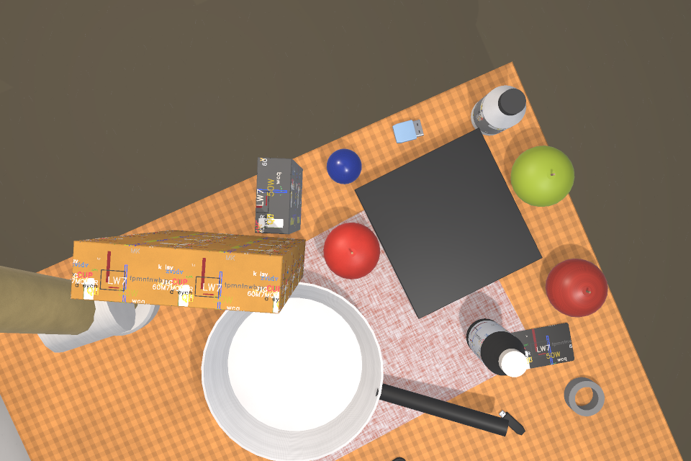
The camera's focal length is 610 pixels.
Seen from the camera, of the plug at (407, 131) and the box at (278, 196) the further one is the plug.
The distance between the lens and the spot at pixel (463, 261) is 81.9 centimetres.
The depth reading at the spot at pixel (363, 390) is 83.5 centimetres.
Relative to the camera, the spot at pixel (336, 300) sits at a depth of 81.3 centimetres.
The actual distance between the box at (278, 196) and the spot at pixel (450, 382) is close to 37.6 centimetres.
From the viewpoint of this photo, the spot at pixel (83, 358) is 85.1 centimetres away.
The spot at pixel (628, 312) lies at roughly 177.7 centimetres from the camera.
